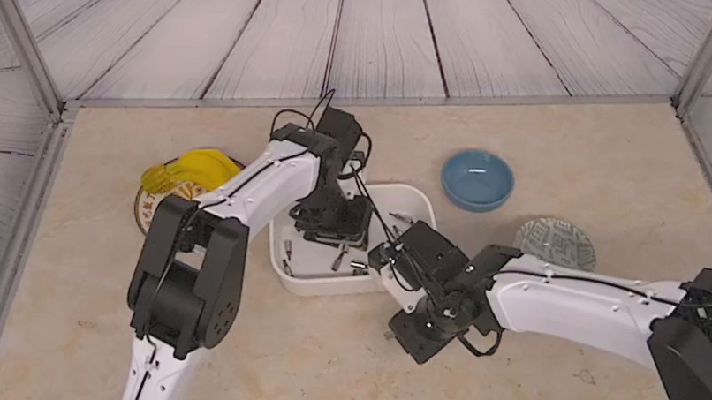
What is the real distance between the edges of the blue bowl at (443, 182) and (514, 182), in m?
0.115
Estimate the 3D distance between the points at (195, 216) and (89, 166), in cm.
58.3
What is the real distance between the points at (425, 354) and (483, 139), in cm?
48.5
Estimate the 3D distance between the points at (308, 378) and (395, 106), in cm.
53.9
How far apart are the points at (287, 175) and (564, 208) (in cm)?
55.5
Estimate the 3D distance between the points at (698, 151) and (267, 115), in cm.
79.0
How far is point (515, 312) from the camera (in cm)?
63.5
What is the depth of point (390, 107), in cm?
123.7
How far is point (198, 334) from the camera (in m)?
0.613
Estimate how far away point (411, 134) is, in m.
1.194
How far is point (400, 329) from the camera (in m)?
0.813
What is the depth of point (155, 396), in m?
0.629
